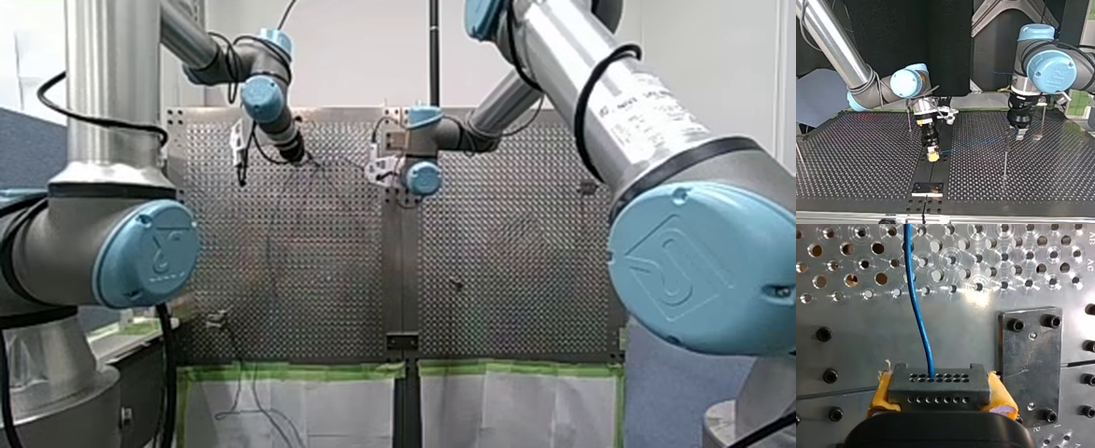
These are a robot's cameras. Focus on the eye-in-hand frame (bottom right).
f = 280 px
Figure out the depth difference between the grey connector block located at 939,387 and the closer spot at 912,427
a) 3 cm b) 6 cm c) 2 cm
Answer: a)
The bolted metal plate located at 1029,364 and the spot at 797,269: which is further from the camera?
a) the bolted metal plate located at 1029,364 b) the spot at 797,269
Answer: a)
The spot at 1004,354 — depth?
a) 11 cm b) 22 cm
Answer: b)
please estimate depth for the spot at 910,336
a) 14 cm b) 21 cm
Answer: b)
The spot at 1014,337 — depth?
a) 41 cm b) 22 cm
Answer: b)
What is the depth value of the spot at 957,350?
a) 10 cm b) 22 cm c) 2 cm d) 5 cm
Answer: b)
Can you tell how far the spot at 929,339 is from the camera?
a) 13 cm b) 21 cm
Answer: b)
